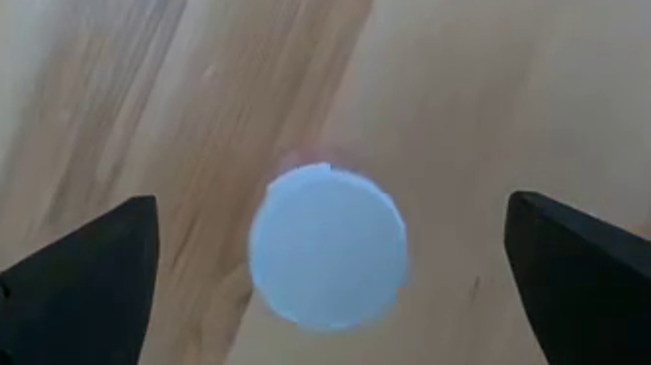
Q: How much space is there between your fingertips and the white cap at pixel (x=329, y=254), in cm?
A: The fingertips are 0.6 cm from the white cap at pixel (x=329, y=254).
